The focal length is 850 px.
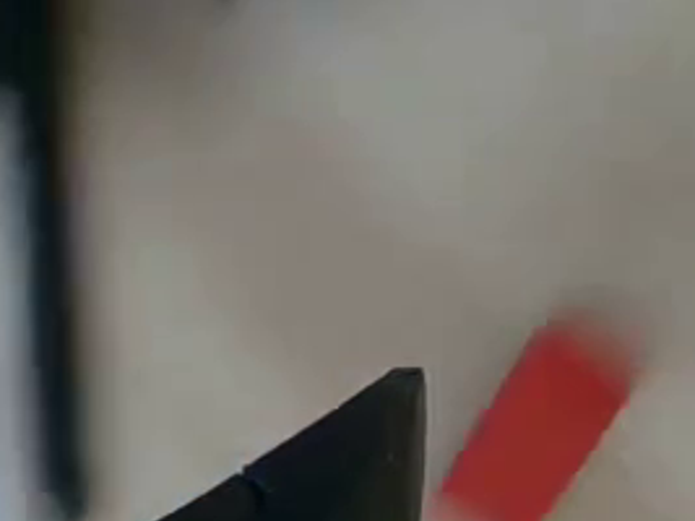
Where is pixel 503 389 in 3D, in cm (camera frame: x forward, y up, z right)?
(15.2, -2.4, 2.9)

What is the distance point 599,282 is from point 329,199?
0.176 feet

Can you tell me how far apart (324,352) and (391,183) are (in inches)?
1.48

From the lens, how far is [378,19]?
0.499 ft

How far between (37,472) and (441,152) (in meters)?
0.124

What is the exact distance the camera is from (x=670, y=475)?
14.7 cm

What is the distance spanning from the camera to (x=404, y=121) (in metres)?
0.154

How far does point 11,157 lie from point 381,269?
0.084 metres

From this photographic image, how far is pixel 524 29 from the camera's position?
0.142 m

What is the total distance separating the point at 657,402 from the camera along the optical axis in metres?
0.145

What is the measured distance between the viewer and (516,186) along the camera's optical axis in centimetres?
14.8

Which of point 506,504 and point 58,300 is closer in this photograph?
point 506,504

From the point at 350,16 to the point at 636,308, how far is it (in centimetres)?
7.3

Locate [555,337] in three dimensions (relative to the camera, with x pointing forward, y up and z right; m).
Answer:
(0.147, -0.014, 0.037)

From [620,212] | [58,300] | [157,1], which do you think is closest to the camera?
[620,212]

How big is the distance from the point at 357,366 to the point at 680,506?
0.221 ft

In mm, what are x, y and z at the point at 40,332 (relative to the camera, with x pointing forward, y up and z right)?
(193, -15, -63)

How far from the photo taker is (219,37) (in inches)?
6.54

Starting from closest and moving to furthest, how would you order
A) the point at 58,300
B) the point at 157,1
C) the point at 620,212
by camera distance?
1. the point at 620,212
2. the point at 157,1
3. the point at 58,300

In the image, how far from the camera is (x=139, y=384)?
192mm

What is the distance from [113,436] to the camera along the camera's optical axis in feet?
0.650

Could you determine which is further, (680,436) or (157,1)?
(157,1)

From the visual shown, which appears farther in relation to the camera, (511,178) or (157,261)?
(157,261)
